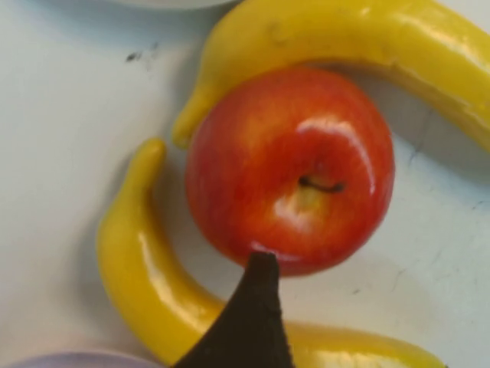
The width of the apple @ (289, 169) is 7 centimeters.
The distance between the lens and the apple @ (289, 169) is 15 centimeters.
